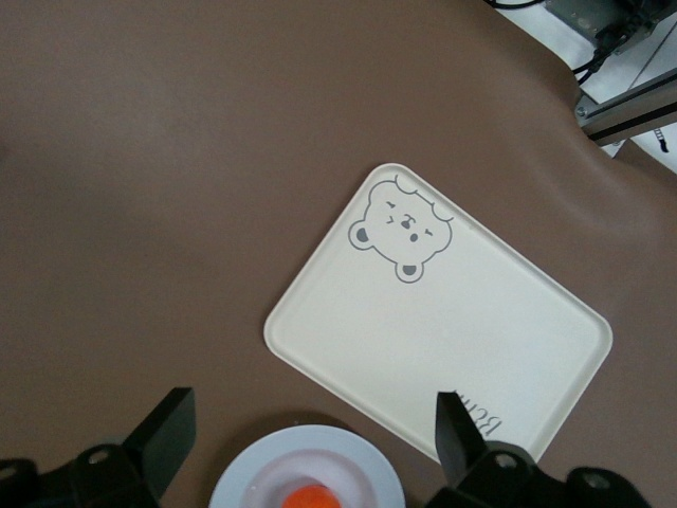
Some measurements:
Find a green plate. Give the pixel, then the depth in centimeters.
I don't see the green plate anywhere in the frame.

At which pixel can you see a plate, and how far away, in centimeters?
(266, 477), 46.2 centimeters

